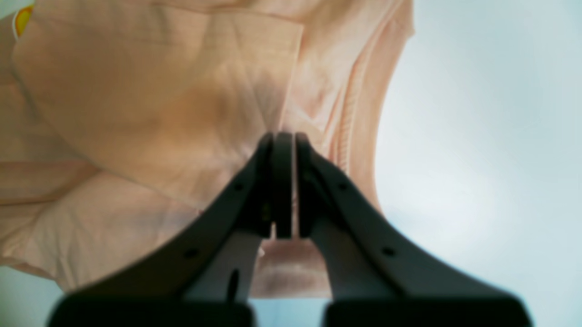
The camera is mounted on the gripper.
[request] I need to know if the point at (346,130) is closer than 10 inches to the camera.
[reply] yes
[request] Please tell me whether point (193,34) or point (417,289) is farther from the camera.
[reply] point (193,34)
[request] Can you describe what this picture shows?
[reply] A crumpled piece of peach or tan fabric with visible stitched seams lies on a pale, plain surface. A dark gripper reaches in from the bottom of the view, with its tips over the cloth. A small bit of something yellow shows near the top left corner.
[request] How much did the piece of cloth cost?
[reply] Can't tell from the photo.
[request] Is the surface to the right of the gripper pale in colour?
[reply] Yes, it is a pale, whitish colour.
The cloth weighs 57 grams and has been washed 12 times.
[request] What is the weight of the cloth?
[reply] 57 grams.
